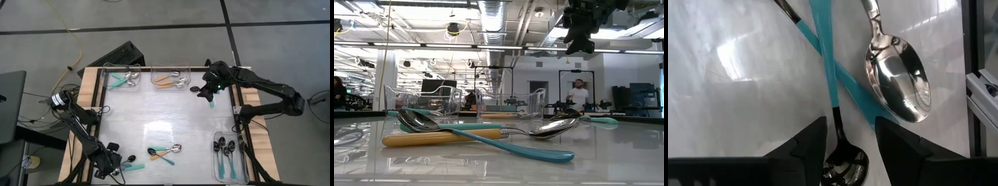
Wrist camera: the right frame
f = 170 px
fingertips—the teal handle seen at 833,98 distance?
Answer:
0.8 inches
